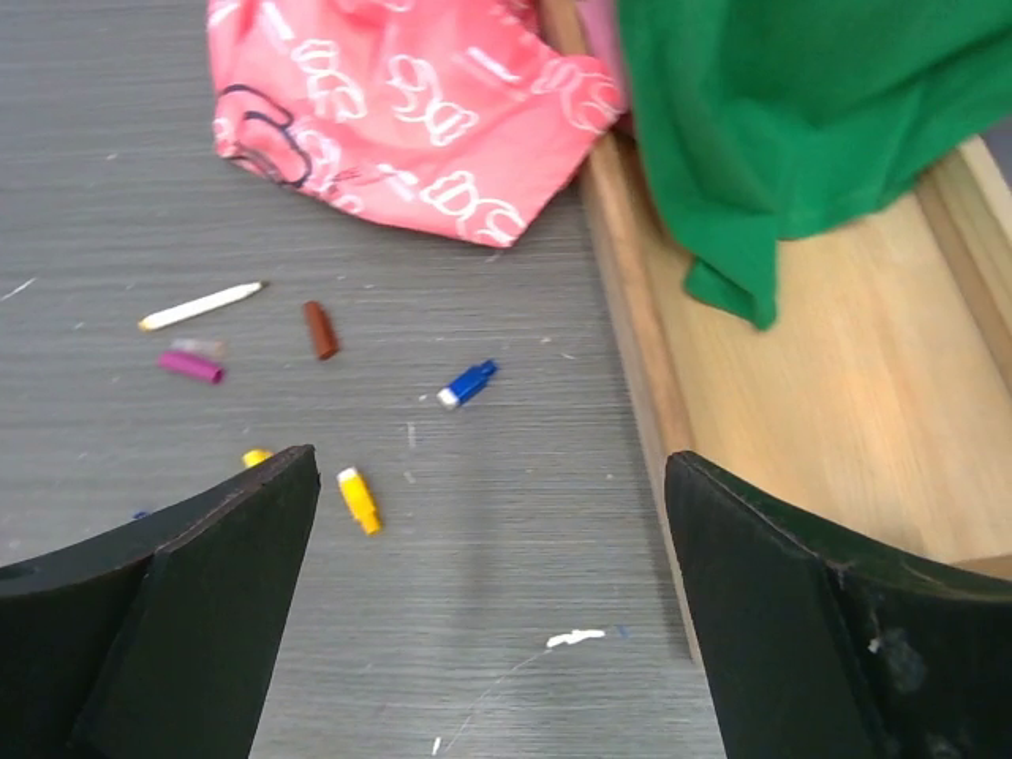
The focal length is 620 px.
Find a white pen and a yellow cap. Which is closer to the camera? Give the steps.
White pen: pixel (206, 304), depth ≈ 41.9 cm
Yellow cap: pixel (350, 481), depth ≈ 36.4 cm
Depths: 36.4 < 41.9
Answer: yellow cap
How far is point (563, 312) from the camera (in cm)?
40.9
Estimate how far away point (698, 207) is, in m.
0.371
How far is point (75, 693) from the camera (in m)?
0.066
